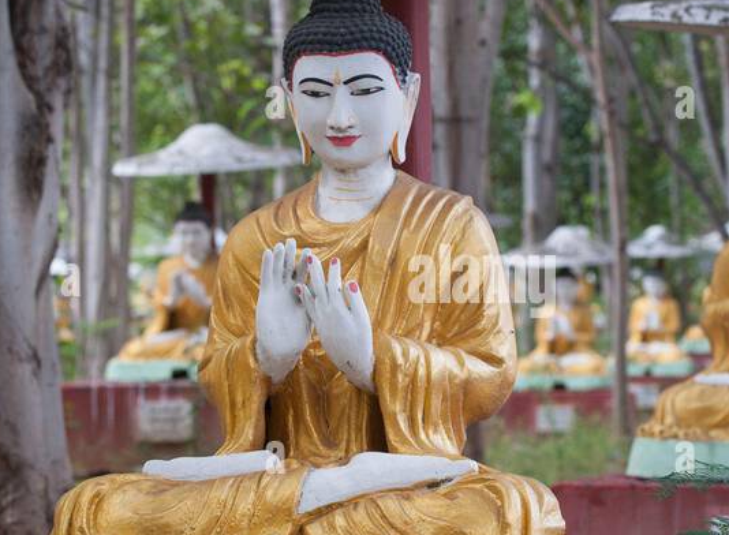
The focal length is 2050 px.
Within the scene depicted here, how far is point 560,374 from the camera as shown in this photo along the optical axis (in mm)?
19323

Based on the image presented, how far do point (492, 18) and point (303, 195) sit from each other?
687 centimetres

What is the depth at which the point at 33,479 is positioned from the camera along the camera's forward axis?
8.53 meters

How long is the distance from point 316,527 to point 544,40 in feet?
49.4

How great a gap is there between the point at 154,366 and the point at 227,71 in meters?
3.78

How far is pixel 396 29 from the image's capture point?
17.8ft

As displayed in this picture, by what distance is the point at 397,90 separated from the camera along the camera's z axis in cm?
543

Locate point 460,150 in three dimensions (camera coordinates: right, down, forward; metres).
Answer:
(0.45, -0.55, 9.67)

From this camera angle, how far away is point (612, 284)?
47.5 feet

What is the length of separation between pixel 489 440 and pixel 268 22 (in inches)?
371

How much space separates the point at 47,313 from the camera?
8.94 metres

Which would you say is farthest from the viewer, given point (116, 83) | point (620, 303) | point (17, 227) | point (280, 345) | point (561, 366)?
point (116, 83)

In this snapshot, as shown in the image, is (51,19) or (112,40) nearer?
(51,19)

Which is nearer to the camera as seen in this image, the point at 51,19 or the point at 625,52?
the point at 51,19

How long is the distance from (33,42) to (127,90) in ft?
34.2

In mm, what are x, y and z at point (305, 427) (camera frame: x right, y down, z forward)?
(-156, 423, 5416)

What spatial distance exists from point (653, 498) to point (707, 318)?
941mm

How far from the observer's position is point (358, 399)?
537 cm

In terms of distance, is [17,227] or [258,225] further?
[17,227]

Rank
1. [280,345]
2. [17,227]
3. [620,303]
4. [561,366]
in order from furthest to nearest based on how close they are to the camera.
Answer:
1. [561,366]
2. [620,303]
3. [17,227]
4. [280,345]

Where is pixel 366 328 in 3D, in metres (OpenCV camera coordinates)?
(0.01, 0.15, 5.09)

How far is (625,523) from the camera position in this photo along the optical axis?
8.29 meters

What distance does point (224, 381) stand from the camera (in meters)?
5.39
